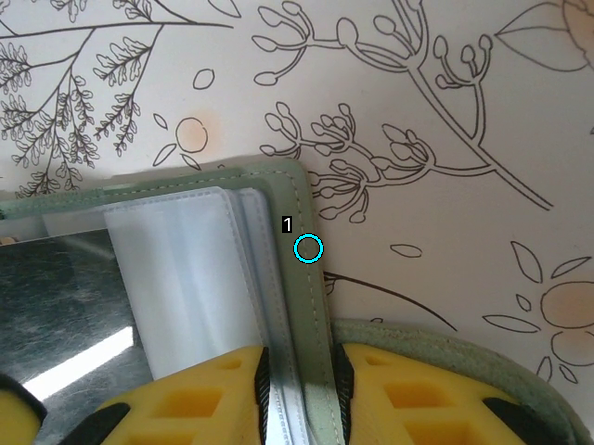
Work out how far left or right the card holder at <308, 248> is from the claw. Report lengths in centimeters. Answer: right by 0.1
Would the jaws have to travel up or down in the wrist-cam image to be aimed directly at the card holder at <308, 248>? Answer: up
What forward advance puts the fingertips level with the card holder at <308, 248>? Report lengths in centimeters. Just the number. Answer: 0.6
